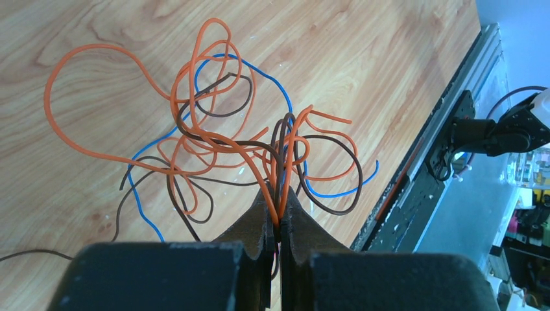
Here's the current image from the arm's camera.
**Question:** Depth to point (x=147, y=137), please. Report lengths in inches.
**Answer:** About 8.7in.

**Question:** closest to cam between point (x=53, y=48) and point (x=452, y=247)?
**Answer:** Point (x=53, y=48).

**Question:** What's the camera's distance to point (x=506, y=65), in inches?
**Answer:** About 26.9in.

**Question:** For this image, determine the depth of point (x=154, y=274). Report lengths in inches.
**Answer:** About 1.3in.

**Question:** Depth of point (x=381, y=116) from the viewer, in inches?
**Answer:** About 16.0in.

